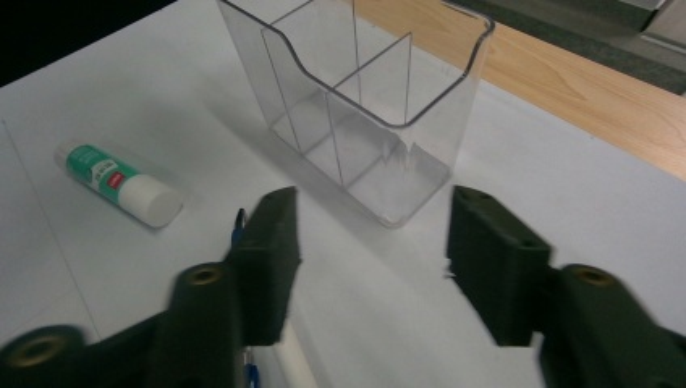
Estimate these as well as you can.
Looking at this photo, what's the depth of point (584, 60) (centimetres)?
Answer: 29.7 cm
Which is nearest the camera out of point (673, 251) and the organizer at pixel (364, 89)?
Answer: point (673, 251)
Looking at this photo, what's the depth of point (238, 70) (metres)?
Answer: 0.303 m
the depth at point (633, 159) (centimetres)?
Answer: 21.5 cm
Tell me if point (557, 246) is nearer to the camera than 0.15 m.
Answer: no
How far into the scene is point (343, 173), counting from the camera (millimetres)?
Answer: 206 mm
